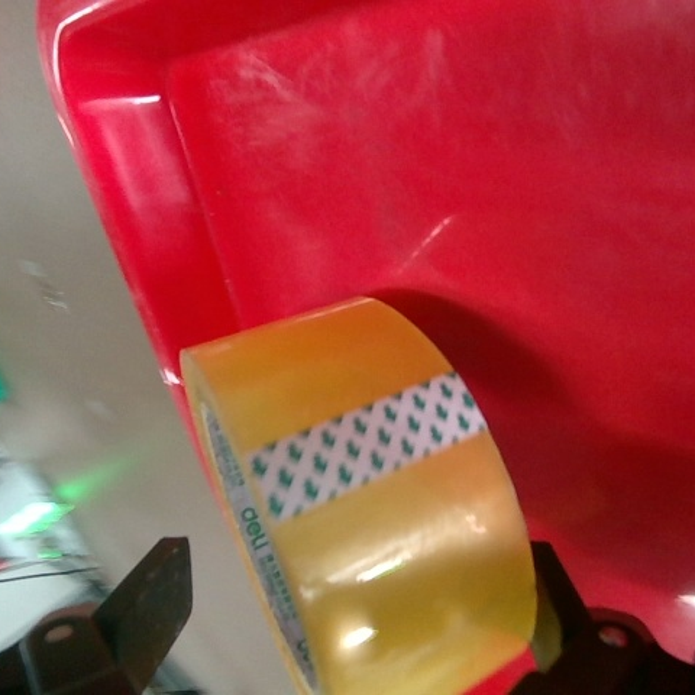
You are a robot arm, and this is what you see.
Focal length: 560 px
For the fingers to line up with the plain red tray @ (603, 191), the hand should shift five centimetres to the right.
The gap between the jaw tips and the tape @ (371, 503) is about six centimetres.
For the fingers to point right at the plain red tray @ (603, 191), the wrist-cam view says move up.
